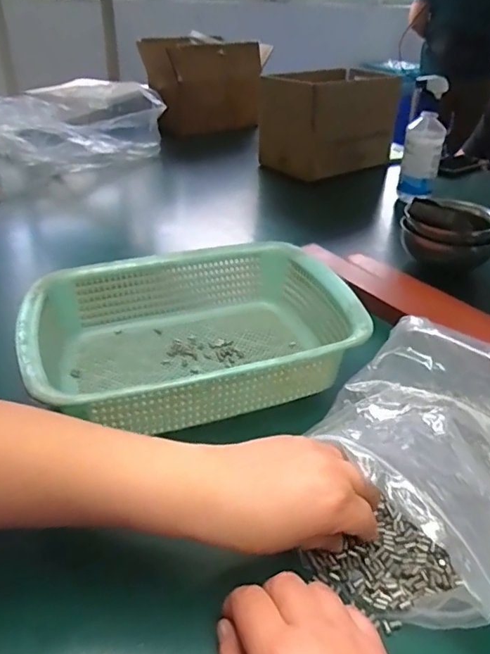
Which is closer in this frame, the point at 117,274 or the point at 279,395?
the point at 279,395

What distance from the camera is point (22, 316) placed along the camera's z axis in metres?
0.47

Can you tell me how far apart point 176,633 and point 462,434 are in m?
0.26

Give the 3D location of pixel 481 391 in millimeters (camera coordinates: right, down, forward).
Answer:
(212, 58, 463)

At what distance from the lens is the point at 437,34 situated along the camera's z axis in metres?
2.15

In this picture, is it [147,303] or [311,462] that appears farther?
[147,303]

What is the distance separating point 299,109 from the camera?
0.99 metres

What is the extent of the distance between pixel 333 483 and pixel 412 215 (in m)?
0.49

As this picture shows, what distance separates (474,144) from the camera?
5.598 ft

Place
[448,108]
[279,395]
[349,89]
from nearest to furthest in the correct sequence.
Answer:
[279,395] → [349,89] → [448,108]

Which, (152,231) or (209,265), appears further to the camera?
(152,231)

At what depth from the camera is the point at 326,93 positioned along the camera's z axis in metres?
0.96

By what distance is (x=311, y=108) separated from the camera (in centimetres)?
97.5

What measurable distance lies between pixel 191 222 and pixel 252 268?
738 millimetres

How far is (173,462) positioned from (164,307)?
1.028 feet

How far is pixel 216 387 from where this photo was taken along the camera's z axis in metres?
0.42

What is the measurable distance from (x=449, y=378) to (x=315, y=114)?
2.279ft

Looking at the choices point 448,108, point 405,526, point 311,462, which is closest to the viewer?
point 311,462

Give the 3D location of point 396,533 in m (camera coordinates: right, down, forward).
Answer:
(0.107, 0.146, 0.370)

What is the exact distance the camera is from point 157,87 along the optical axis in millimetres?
1408

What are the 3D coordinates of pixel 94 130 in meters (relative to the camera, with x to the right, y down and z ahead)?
(-0.330, -0.430, 1.116)

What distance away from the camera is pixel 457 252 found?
68.2 cm

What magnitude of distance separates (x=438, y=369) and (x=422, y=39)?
2295 mm
